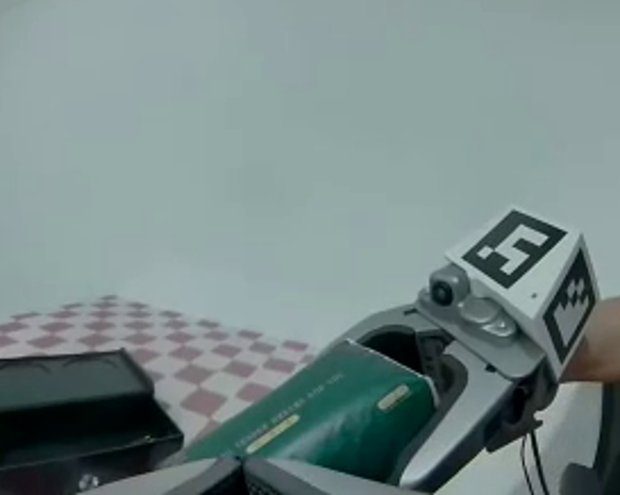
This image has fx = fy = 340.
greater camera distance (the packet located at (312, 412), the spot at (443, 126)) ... The spot at (443, 126).
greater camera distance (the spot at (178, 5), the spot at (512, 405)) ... The spot at (178, 5).
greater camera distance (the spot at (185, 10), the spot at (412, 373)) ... The spot at (185, 10).
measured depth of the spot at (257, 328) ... 102 cm.
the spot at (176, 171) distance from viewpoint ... 105 cm.
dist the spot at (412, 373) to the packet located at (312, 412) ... 6 cm.
